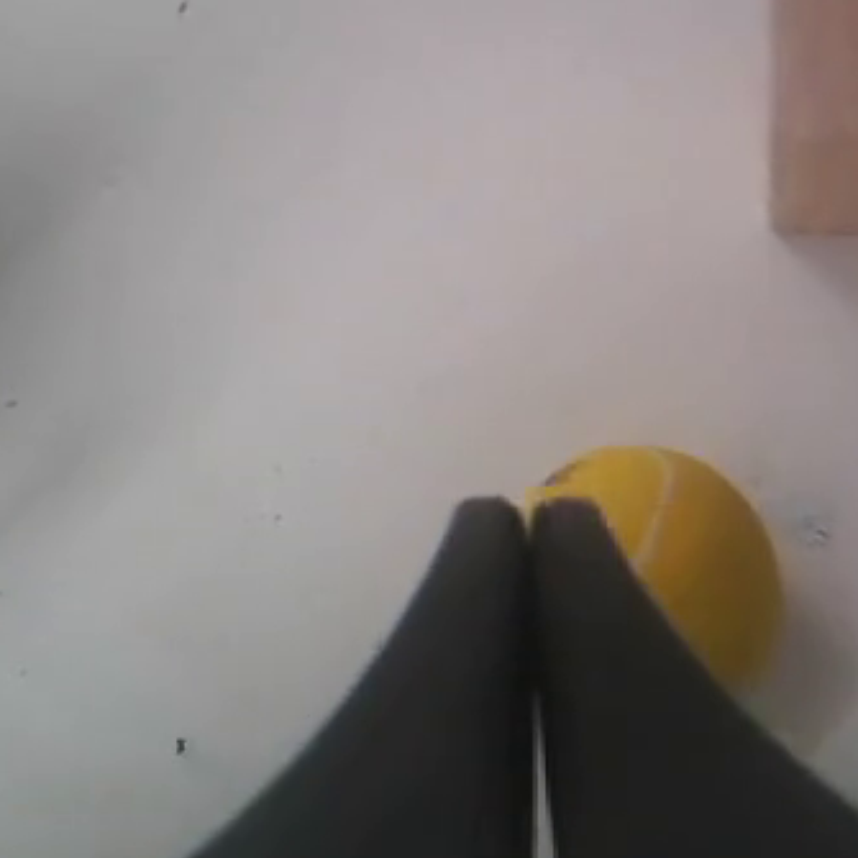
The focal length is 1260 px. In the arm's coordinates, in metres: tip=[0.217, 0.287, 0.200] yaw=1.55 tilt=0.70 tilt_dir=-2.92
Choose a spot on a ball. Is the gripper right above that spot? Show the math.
Ball: at (672, 557)
Where the gripper would land: (638, 700)
Offset right in the image: about 0.010 m
Offset up in the image: about 0.027 m
Image right, in the arm's axes = (cos(yaw), sin(yaw)) = (cos(1.55), sin(1.55)) = (0.021, 1.000)
Image up, in the arm's axes = (-sin(yaw), cos(yaw)) = (-1.000, 0.021)
Move = offset right * image right + offset up * image up = 0.010 * (0.021, 1.000) + 0.027 * (-1.000, 0.021) = (-0.027, 0.011) m
Target = tip + move = (0.217, 0.287) + (-0.027, 0.011) = (0.190, 0.298) m
Length of the move = sqrt((-0.027)^2 + 0.011^2) = 0.029 m
Lined up (within 0.02 m)? 0.029 >= 0.02, so no
